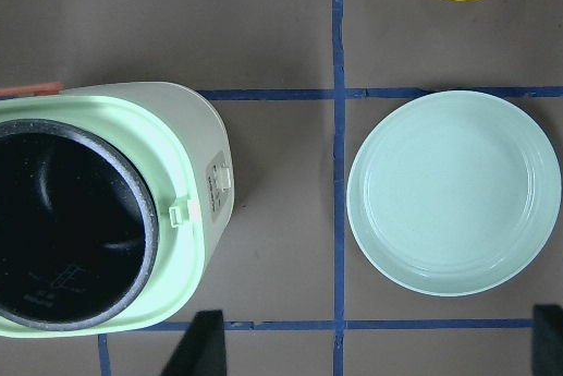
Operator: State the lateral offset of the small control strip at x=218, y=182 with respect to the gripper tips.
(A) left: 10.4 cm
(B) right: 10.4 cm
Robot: A
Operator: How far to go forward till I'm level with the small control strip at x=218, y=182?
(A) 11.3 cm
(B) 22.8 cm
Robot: B
